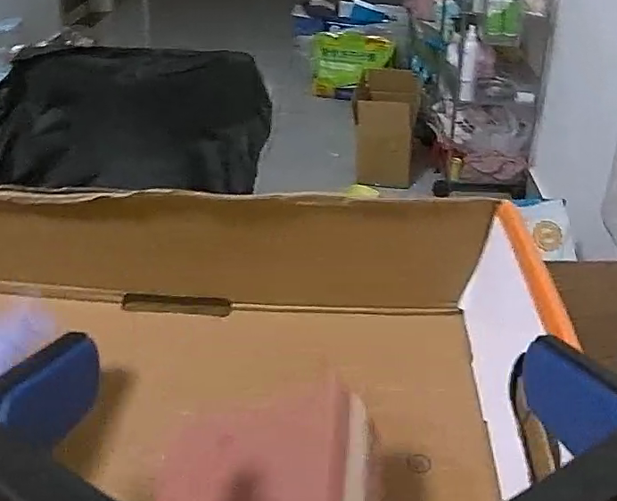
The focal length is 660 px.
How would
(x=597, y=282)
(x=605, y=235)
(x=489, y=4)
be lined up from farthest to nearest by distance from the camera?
(x=489, y=4), (x=605, y=235), (x=597, y=282)

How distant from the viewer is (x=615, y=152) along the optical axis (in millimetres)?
1259

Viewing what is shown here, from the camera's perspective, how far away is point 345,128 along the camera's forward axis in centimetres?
236.4

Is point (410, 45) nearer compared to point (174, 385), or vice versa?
point (174, 385)

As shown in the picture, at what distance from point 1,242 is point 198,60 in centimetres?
73.6

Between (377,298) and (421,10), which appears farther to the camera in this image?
(421,10)

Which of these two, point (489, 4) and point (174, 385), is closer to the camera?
point (174, 385)

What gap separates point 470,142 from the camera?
1885mm

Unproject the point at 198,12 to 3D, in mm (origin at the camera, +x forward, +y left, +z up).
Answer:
(3703, 655, 1394)

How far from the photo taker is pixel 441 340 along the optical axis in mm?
328

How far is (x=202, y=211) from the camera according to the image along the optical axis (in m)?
0.31

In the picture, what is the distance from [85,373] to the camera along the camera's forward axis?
0.411 ft

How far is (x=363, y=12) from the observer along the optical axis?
252.8cm

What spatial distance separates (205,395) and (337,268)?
3.54 inches

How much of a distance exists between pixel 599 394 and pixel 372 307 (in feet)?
0.78

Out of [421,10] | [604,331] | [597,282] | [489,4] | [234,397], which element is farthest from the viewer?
[421,10]

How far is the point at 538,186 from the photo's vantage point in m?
1.81

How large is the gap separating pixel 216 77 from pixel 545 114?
111.2cm

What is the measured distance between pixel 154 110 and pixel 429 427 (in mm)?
865

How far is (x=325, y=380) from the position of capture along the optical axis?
30.4 cm

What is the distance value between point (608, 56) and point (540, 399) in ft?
4.58

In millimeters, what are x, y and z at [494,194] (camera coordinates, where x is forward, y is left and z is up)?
(1806, -519, 150)

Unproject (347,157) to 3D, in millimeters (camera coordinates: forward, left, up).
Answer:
(2187, -128, 307)
